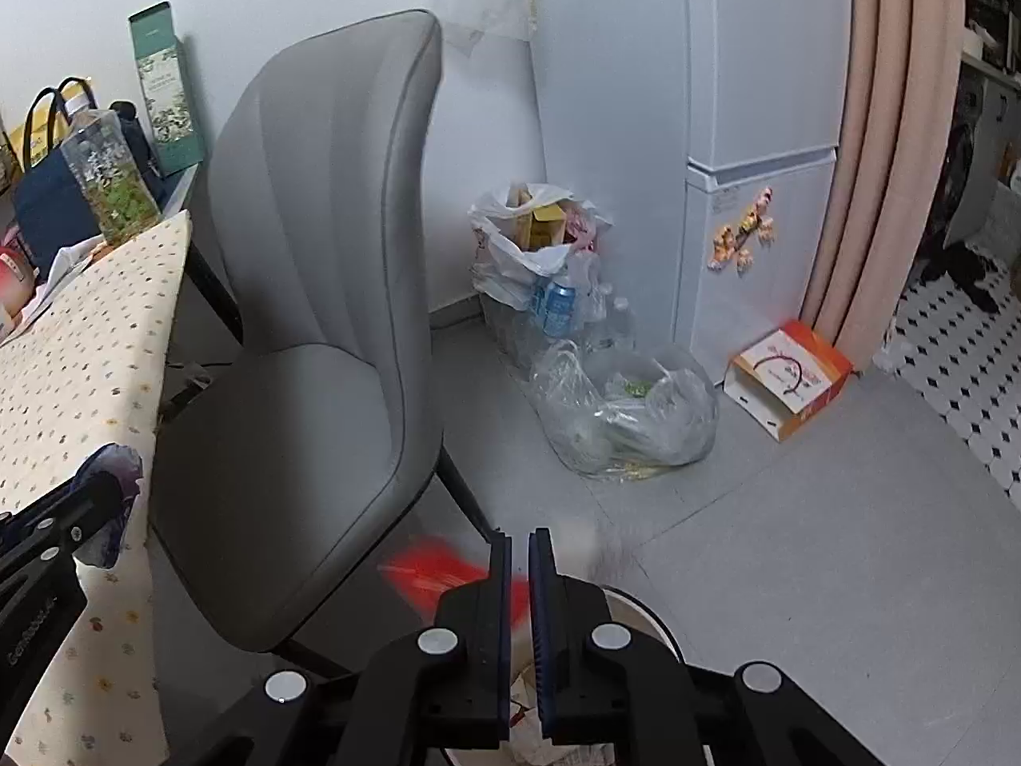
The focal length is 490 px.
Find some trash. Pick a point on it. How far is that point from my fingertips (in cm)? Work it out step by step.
Where the fingertips would meet: at (513, 552), depth ≈ 12.9 cm
Trash: at (619, 412), depth ≈ 89.2 cm
Ahead = object depth - fingertip depth = 89.2 - 12.9 = 76.3 cm
Right of the fingertips ≈ 20.1 cm
Down from the fingertips ≈ -4.6 cm
Distance = √(ahead² + right² + down²) = √(76.3² + 20.1² + (-4.6)²) = 79.0 cm
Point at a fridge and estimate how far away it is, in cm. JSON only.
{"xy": [730, 116], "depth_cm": 59.4}
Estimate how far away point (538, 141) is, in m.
1.078
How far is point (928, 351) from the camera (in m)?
1.103
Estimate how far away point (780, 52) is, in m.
0.539
